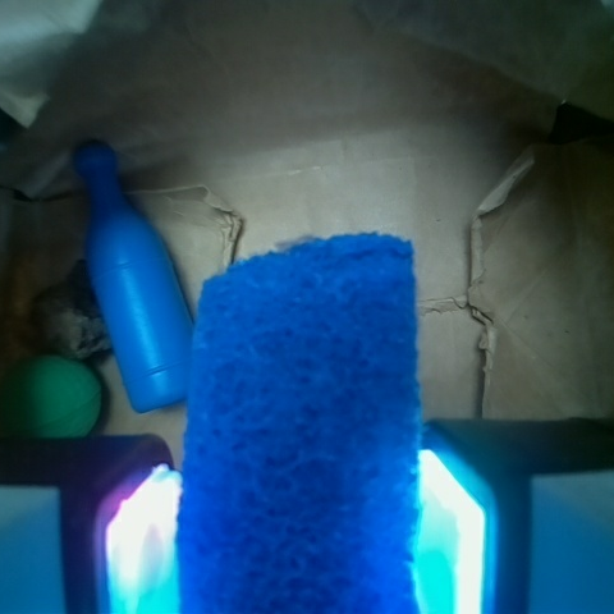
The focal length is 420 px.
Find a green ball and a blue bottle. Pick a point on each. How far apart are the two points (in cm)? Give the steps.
Green ball: at (49, 393), depth: about 15.9 cm
Blue bottle: at (146, 314), depth: about 15.6 cm
Gap across the image: about 5.0 cm
Depth gap = 15.9 - 15.6 = 0.3 cm
Total distance = sqrt(gap across the image^2 + depth gap^2) = sqrt(5.0^2 + 0.3^2) = 5.0 cm
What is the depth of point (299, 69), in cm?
15.4
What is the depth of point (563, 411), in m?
0.171
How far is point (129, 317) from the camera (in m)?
0.156
